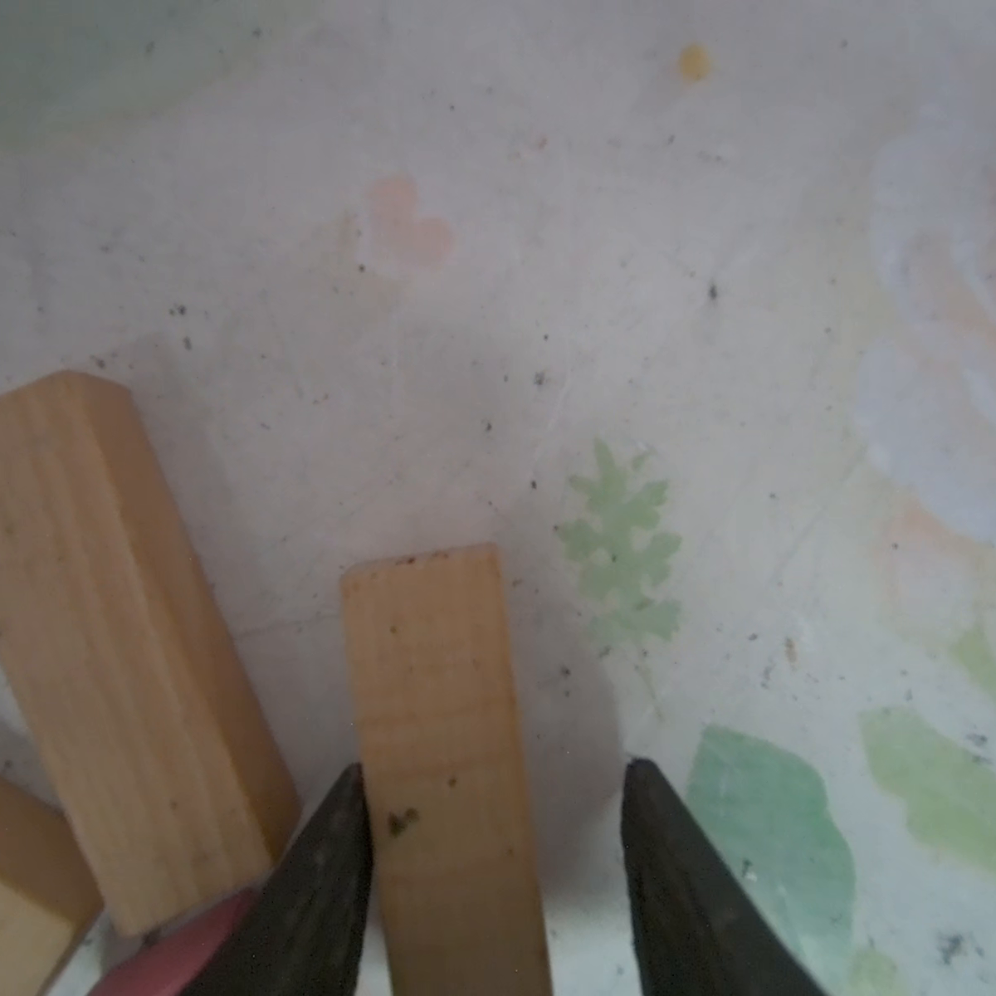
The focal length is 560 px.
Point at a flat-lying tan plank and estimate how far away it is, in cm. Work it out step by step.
Location: (433, 673)
Edge pixels: (366, 789), (525, 769)
Span in pixels = √((525 − 366)² + (789 − 769)²) = 160 px
Actual span ≈ 2.3 cm
Depth = focal length × actual span / span in pixels = 560 × 2.3 / 160 = 8.1 cm
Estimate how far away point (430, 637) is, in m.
0.082
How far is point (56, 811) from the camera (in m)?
0.094
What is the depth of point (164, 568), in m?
0.085
